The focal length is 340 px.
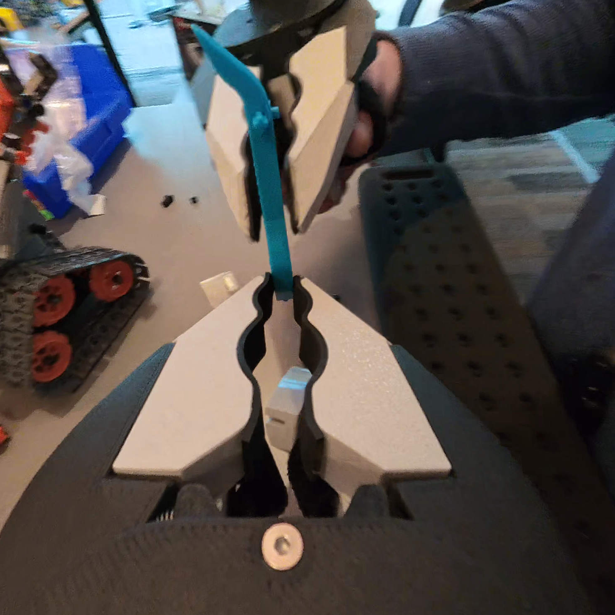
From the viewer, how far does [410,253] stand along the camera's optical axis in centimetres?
28.3

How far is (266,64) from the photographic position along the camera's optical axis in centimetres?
17.5

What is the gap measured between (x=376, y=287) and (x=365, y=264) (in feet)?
0.117

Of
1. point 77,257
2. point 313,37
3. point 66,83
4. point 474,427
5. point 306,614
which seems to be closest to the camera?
point 306,614

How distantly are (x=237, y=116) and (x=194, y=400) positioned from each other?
0.127m

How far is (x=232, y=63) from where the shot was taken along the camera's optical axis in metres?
0.098

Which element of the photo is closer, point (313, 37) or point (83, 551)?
point (83, 551)

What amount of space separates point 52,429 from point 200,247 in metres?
0.193

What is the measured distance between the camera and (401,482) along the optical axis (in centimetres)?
6.3

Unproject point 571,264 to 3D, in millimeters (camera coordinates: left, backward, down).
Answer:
(-151, -206, -25)

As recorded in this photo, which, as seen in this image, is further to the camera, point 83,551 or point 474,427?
point 474,427

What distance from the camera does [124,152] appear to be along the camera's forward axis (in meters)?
0.440

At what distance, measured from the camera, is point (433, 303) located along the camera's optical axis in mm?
253

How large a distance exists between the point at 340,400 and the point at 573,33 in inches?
13.32

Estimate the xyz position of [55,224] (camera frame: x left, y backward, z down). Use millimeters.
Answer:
(283, -357, -92)

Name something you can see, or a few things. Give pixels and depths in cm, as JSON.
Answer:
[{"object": "grey table", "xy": [166, 251], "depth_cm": 32.5}, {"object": "black perforated chair", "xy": [448, 282], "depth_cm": 26.4}, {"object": "small grey block", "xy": [285, 403], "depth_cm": 22.5}]

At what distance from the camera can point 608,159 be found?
0.671ft

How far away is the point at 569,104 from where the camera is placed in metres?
0.290
